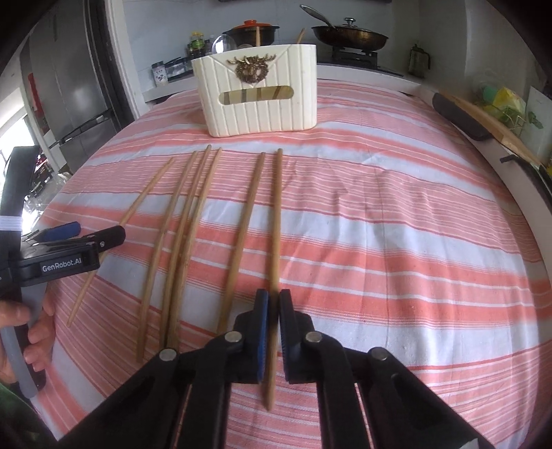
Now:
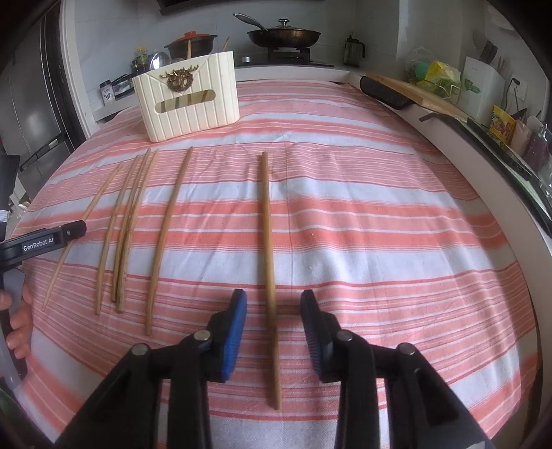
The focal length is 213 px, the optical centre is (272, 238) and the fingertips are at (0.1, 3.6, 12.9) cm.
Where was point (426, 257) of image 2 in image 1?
[497, 334]
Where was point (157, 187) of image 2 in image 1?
[221, 201]
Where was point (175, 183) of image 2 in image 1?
[246, 201]
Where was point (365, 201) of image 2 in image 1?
[458, 264]
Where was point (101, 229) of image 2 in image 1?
[145, 245]
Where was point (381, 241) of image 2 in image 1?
[468, 316]
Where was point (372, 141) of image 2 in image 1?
[457, 178]
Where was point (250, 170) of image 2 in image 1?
[340, 200]
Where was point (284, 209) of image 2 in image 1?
[381, 265]
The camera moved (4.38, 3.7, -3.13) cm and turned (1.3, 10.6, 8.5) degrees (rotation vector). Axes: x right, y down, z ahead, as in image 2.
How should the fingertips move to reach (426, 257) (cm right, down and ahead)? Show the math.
In image 1: (497, 334)
Lens distortion: too large to triangulate
Depth by eye ≈ 14.1 cm
Right of the camera ≈ 12.7 cm
Down from the camera ≈ 1.5 cm
From the fingertips = (right, down, depth) - fingertips = (12.7, 1.5, 14.1) - (0.1, 3.6, 12.9) = (12.6, -2.1, 1.2) cm
Between the fingers? no
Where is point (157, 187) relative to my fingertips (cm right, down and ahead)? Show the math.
In image 1: (221, 201)
Lens distortion: too large to triangulate
Depth by eye ≈ 20.6 cm
Right of the camera ≈ -12.7 cm
Down from the camera ≈ -5.7 cm
From the fingertips = (right, down, depth) - fingertips = (-12.7, -5.7, 20.6) - (0.1, 3.6, 12.9) = (-12.8, -9.3, 7.7) cm
Between the fingers? no
